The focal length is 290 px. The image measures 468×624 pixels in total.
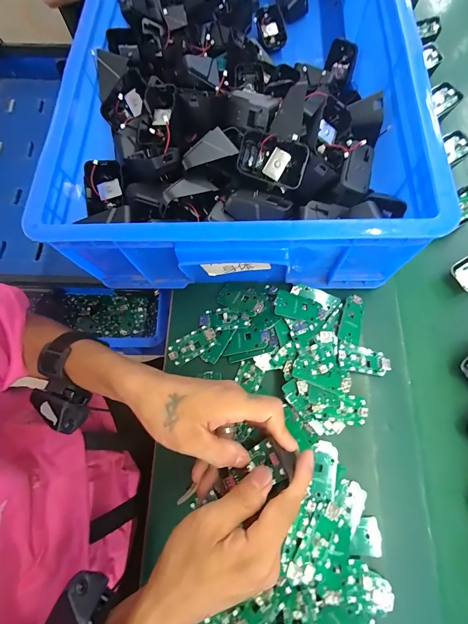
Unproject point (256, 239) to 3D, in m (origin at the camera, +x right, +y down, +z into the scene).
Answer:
(0.020, -0.065, 0.263)

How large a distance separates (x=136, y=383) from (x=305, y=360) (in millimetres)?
181

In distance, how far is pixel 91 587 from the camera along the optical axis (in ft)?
0.80

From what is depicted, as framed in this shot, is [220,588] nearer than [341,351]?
Yes

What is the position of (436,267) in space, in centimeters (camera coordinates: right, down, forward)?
(29.1, -6.4, 41.3)

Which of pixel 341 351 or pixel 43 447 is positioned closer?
pixel 341 351

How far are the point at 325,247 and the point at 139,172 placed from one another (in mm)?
213

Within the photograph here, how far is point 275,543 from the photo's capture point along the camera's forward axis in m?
0.21

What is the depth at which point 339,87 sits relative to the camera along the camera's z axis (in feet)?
1.49

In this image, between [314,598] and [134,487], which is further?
[134,487]

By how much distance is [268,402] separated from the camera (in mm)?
236

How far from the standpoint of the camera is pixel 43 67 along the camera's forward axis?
28.76 inches

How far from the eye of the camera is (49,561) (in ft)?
1.14

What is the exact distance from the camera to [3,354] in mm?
302

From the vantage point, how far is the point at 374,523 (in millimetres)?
302

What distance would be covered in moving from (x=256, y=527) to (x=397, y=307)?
30.2 centimetres

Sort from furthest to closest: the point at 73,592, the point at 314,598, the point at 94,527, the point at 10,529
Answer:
the point at 94,527 > the point at 10,529 > the point at 314,598 > the point at 73,592

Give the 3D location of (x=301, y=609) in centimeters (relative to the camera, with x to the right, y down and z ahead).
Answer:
(6.3, 27.8, 27.6)

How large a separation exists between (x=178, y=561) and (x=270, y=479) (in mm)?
84

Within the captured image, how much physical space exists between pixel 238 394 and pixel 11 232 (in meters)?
0.66

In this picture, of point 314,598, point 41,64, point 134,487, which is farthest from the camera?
point 41,64

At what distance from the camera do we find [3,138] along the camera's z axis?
72.5 centimetres
